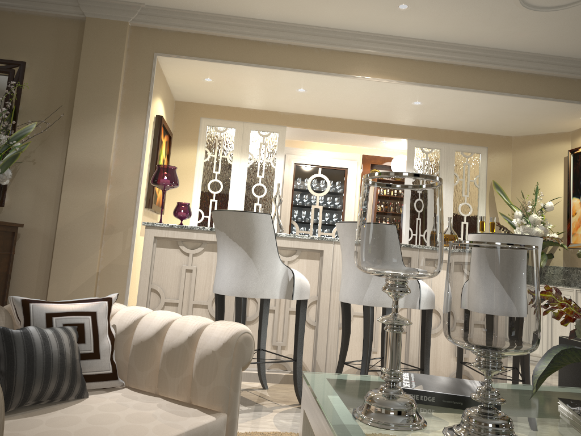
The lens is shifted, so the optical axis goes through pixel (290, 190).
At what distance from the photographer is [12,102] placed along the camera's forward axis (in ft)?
11.1

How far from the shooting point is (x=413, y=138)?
4.80 meters

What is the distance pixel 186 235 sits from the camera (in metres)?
2.98

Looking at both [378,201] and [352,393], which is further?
[352,393]

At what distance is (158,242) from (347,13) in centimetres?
194

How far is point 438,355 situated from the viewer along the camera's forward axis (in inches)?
121

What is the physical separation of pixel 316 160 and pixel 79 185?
338cm

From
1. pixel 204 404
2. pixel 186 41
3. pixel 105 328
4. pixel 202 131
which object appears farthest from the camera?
pixel 202 131

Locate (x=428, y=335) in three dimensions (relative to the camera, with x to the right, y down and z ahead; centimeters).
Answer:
(71, 74, 258)

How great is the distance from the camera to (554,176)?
462 centimetres

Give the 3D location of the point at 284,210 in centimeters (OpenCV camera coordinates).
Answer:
(-7, 23, 610)

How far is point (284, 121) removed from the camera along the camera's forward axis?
4.69 m

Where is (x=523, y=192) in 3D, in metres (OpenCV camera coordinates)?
(2.21, 0.02, 4.76)

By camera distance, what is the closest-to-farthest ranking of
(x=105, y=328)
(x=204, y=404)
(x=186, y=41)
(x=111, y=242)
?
(x=204, y=404), (x=105, y=328), (x=111, y=242), (x=186, y=41)

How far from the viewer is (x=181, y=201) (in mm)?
4504

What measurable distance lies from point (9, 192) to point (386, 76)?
2725mm

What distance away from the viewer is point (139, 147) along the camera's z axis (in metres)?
3.45

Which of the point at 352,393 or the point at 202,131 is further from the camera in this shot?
the point at 352,393

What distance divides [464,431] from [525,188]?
3.97 m

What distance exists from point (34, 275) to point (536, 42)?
3.80m

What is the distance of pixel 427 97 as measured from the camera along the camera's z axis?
13.1ft

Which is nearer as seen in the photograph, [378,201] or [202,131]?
[378,201]

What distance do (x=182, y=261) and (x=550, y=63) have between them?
3.07m
